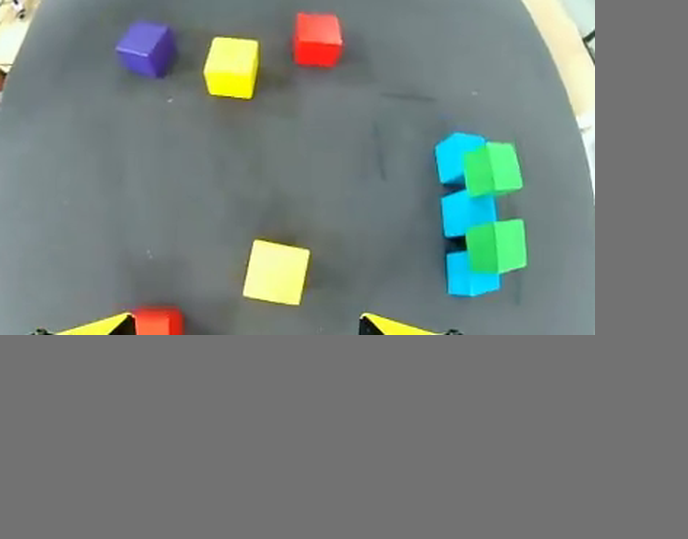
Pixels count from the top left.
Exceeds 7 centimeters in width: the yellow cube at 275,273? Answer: no
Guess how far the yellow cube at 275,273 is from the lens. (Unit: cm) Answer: 15.7 centimeters
